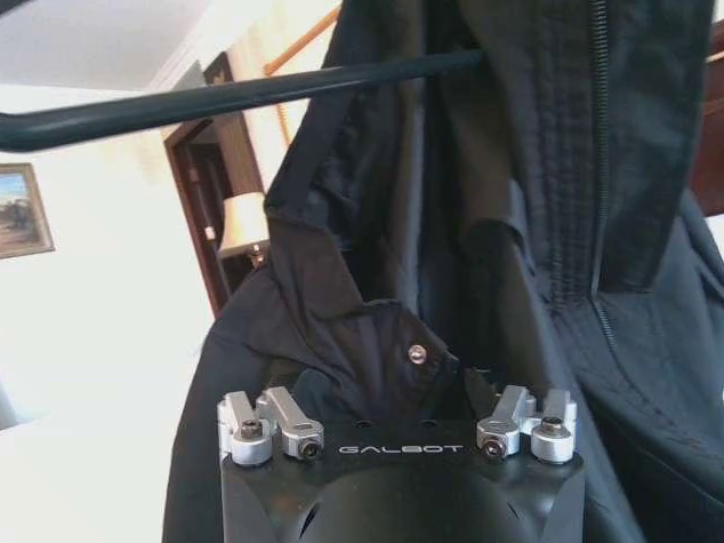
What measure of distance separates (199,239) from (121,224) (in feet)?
1.918

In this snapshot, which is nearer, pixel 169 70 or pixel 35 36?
pixel 35 36

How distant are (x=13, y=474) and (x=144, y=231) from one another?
2994 millimetres

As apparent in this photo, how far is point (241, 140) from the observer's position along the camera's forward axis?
2935 mm

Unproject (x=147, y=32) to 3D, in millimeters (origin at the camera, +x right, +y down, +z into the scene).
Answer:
(-1362, -1520, 2860)

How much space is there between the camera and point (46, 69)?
2.966m

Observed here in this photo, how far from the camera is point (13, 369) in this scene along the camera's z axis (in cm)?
286.0

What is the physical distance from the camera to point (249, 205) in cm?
257.6

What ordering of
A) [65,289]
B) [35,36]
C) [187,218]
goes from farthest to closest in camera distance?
[187,218] > [65,289] > [35,36]

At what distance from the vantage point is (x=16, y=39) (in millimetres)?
2607

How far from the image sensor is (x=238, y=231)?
2.557 metres

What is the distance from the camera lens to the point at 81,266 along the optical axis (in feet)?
10.563

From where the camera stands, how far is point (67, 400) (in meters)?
3.035

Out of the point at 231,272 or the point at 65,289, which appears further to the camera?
the point at 231,272

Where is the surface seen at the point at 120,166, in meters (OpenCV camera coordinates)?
(-1.892, -0.824, 3.515)

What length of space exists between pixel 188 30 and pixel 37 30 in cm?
83.8

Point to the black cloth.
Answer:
(475, 282)

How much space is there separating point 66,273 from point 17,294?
31.3cm
